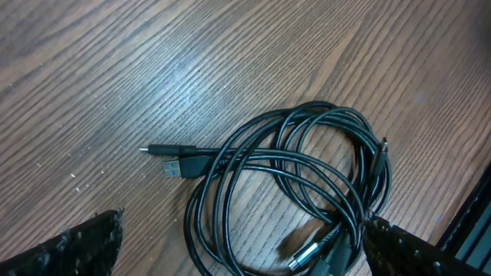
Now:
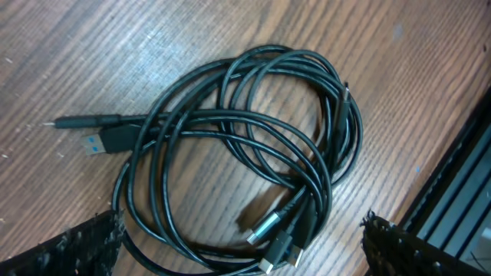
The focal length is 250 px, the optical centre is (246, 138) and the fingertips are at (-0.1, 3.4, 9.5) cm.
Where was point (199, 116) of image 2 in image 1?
[258, 153]
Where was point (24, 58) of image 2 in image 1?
[130, 96]
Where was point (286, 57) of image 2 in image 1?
[332, 112]
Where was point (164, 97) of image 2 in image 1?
[233, 136]
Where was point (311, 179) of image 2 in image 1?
[347, 214]
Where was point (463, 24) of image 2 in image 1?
[475, 94]
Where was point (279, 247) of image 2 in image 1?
[319, 274]
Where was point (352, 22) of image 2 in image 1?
[382, 87]
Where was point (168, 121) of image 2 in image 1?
[235, 156]
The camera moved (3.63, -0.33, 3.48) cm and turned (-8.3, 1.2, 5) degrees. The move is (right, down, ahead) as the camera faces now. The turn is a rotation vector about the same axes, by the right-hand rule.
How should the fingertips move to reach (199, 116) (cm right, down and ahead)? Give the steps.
Match in image 1: (258, 153)
Lens distortion: small
Without the rotation = (258, 153) rotated by (8.3, -1.2, -5) degrees = (252, 116)
Disparity in x = 252 − 199 = 53 px
Pixels from centre = 252 − 246 = 6 px
Depth = (focal length × move right − pixels from centre × move ahead) / disparity = (250 × 3.63 − 6 × 3.48) / 53 = (907.5 − 20.88) / 53 = 886.62 / 53 = 16.7 cm
Right of the camera = (x − centre x) × depth / focal length = (199 − 246) × 16.7 / 250 = -3.1 cm
Down from the camera = (y − centre y) × depth / focal length = (116 − 138) × 16.7 / 250 = -1.5 cm
Offset = (right, down, depth) − fingertips = (-3.1, -1.5, 16.7) − (-0.1, 3.4, 9.5) = (-3.0, -4.9, 7.2) cm
Between the fingers? no
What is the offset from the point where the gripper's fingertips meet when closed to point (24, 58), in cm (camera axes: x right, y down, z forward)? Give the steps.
Match in image 1: (130, 96)
Lens distortion: small
Without the rotation = (130, 96) rotated by (8.3, -1.2, -5) degrees = (115, 68)
Disparity in x = 115 − 24 = 91 px
Pixels from centre = 115 − 246 = -131 px
Depth = (focal length × move right − pixels from centre × move ahead) / disparity = (250 × 3.63 − (-131) × 3.48) / 91 = (907.5 − (-455.88)) / 91 = 1363.38 / 91 = 15.0 cm
Right of the camera ≈ -13.5 cm
Down from the camera ≈ -4.8 cm
Offset = (right, down, depth) − fingertips = (-13.5, -4.8, 15.0) − (-0.1, 3.4, 9.5) = (-13.4, -8.2, 5.5) cm
Between the fingers? no
